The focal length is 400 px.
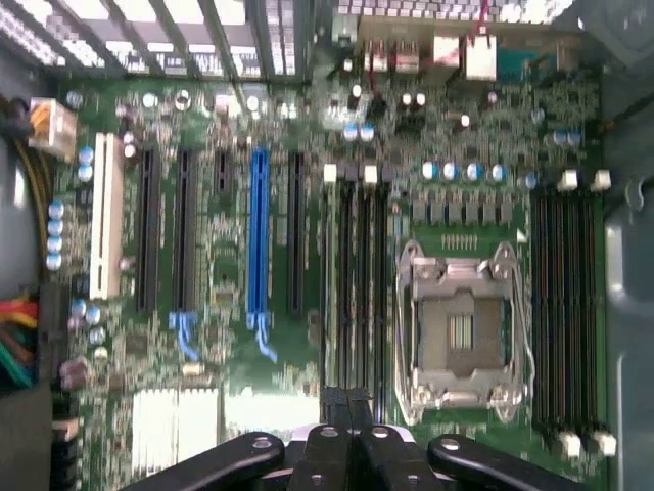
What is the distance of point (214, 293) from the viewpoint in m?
0.226

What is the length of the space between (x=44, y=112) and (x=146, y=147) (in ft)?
0.162

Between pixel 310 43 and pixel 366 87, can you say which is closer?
pixel 310 43

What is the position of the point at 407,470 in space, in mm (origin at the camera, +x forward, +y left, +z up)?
(81, -16, -44)

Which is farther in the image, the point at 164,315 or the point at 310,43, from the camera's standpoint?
the point at 164,315

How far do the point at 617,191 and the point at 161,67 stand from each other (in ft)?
0.888

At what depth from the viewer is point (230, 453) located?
3.41 inches

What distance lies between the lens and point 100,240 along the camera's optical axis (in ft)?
0.695

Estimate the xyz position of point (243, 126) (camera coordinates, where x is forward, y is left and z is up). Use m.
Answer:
(0.232, 0.048, 0.072)

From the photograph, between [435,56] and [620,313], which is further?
[620,313]

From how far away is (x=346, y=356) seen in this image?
22.7 centimetres

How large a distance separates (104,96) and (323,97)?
0.125m

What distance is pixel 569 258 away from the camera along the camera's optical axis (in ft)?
0.774

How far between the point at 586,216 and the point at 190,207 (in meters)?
0.231

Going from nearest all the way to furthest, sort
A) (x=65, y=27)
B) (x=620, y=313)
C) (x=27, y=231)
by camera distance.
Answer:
1. (x=65, y=27)
2. (x=27, y=231)
3. (x=620, y=313)

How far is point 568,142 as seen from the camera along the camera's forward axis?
0.242m

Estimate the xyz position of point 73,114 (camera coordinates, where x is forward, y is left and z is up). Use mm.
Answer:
(226, 144, 77)

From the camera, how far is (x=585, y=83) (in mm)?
248

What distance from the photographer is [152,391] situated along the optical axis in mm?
219

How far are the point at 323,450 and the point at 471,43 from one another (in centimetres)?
21.2

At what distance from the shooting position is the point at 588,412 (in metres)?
0.233

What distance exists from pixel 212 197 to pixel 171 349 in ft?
0.288

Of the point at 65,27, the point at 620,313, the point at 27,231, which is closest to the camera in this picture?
the point at 65,27
